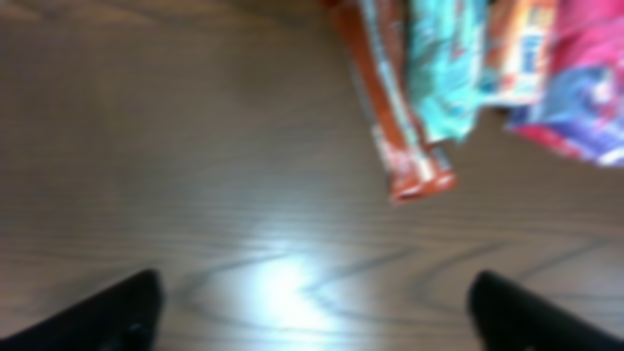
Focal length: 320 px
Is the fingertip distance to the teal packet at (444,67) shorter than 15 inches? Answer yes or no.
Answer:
Yes
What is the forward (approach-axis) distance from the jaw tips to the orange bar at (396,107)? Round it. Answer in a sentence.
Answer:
The fingertips would come level with the orange bar at (396,107) after a forward move of 6 inches.
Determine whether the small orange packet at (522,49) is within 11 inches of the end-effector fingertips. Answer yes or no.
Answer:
Yes
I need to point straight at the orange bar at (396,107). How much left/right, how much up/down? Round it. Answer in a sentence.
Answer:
You point straight at the orange bar at (396,107) after moving 2 inches right and 1 inch up.
